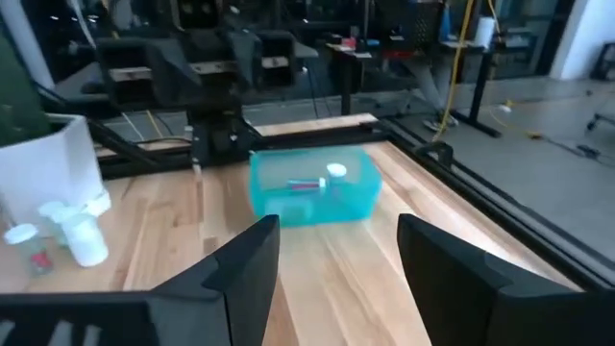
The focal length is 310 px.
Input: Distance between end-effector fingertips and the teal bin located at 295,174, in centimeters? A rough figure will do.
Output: 39
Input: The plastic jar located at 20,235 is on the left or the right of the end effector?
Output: left
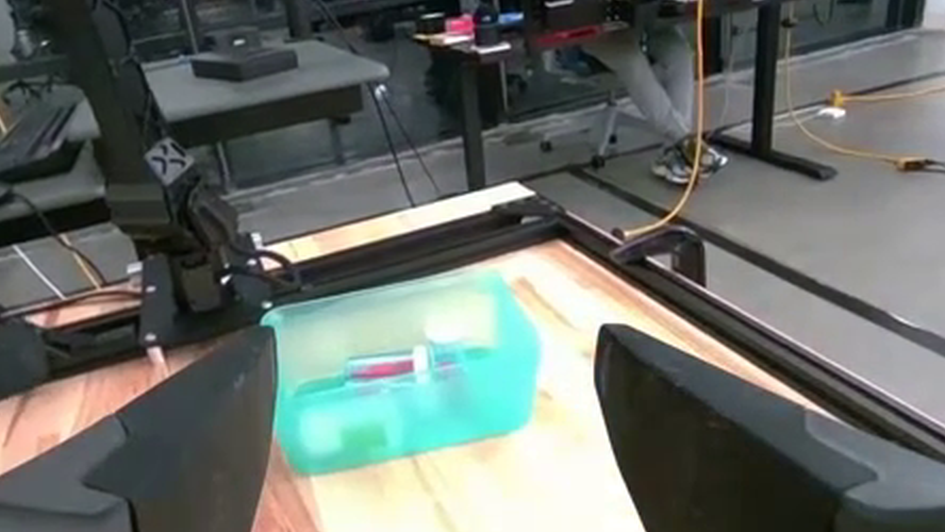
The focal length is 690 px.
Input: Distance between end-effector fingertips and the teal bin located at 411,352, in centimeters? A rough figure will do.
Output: 40
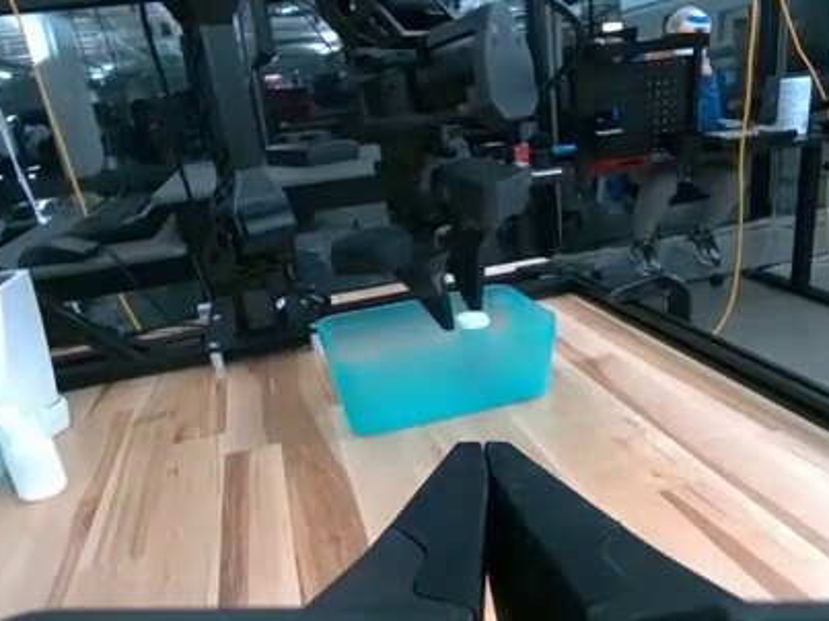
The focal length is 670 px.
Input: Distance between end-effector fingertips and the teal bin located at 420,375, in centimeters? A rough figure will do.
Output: 40
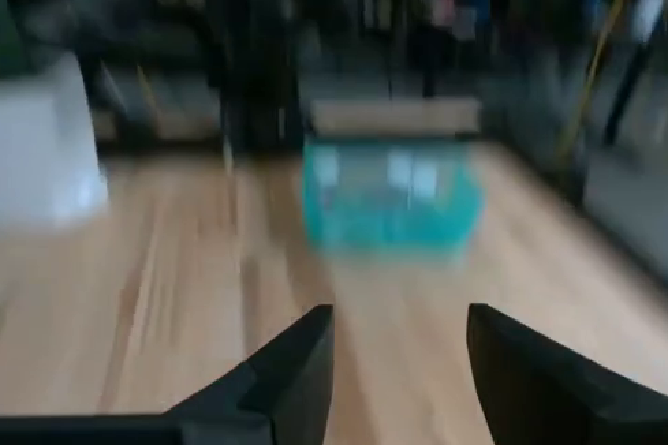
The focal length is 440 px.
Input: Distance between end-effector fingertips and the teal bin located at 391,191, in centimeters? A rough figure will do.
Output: 35
